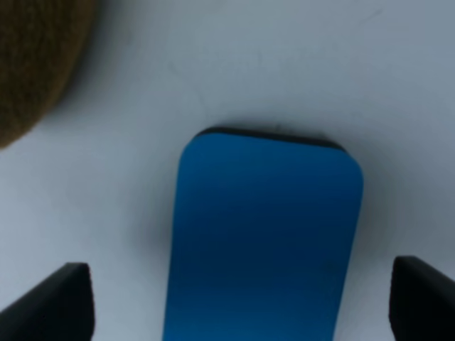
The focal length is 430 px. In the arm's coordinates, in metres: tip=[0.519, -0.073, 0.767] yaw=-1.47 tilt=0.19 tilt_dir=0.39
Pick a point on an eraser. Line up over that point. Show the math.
Eraser: at (263, 235)
Going straight down, the gripper lands at: (238, 250)
Error right in the picture ≈ 0.008 m
Error up in the picture ≈ 0.005 m
Picture right, in the arm's axes = (cos(yaw), sin(yaw)) = (cos(-1.47), sin(-1.47)) = (0.101, -0.995)
Picture up, in the arm's axes = (-sin(yaw), cos(yaw)) = (0.995, 0.101)
Move = error right × picture right + error up × picture up = 0.008 × (0.101, -0.995) + 0.005 × (0.995, 0.101) = (0.006, -0.007) m
New position = tip + move = (0.519, -0.073) + (0.006, -0.007) = (0.525, -0.080) m
Length of the move = √(0.006² + (-0.007)²) = 0.009 m
Lined up already (within 0.02 m)? 0.009 < 0.02, so yes
